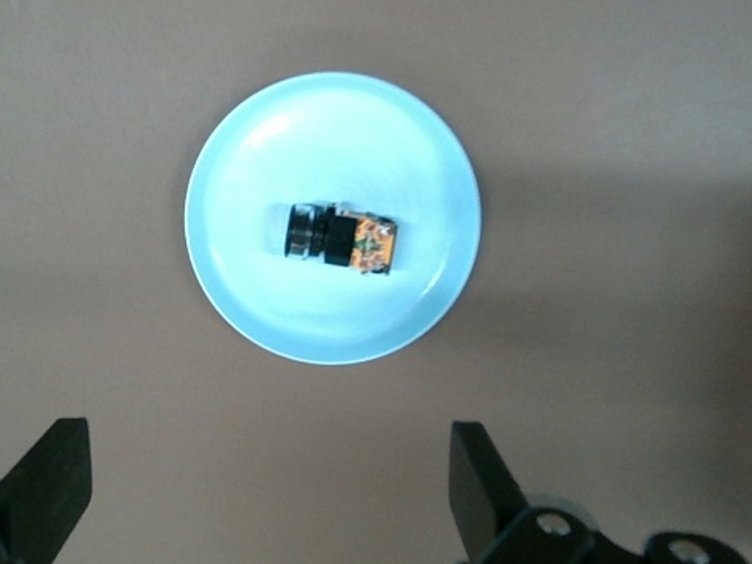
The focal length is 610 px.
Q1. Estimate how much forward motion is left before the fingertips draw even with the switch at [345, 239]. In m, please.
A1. 0.215m

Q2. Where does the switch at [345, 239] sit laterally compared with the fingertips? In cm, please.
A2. Right 3.2cm

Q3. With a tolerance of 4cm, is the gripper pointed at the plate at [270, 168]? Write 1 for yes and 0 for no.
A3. 0

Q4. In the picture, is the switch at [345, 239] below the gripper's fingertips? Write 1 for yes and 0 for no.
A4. 0

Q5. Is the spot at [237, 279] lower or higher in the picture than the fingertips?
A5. Higher

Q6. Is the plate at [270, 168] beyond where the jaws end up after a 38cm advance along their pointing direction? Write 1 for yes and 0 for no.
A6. 0

